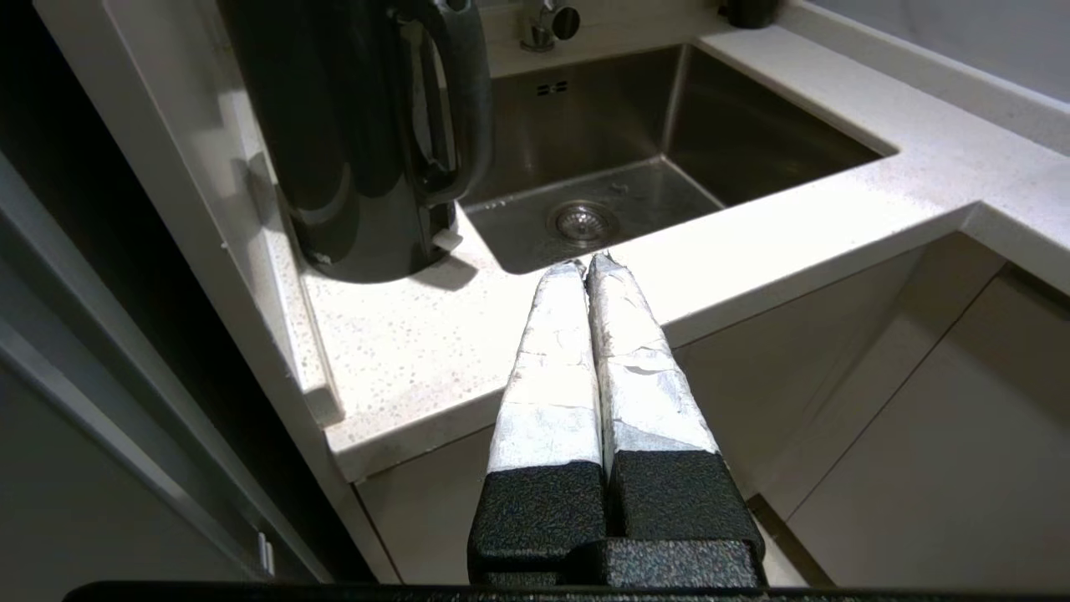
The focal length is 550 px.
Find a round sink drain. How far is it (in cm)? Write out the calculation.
Position in the image: (581, 222)
Edge pixels: (547, 223), (617, 223)
Apparent span = 617 - 547 = 70 px
Actual span ≈ 11.2 cm
Depth = focal length · actual span / apparent span = 550 · 11.2 / 70 = 88.0 cm
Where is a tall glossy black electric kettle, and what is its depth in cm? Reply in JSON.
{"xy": [336, 61], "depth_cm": 32.8}
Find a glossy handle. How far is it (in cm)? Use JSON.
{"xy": [466, 84], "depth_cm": 32.6}
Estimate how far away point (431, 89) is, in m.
0.363
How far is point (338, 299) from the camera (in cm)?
43.8
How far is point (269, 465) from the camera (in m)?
0.376
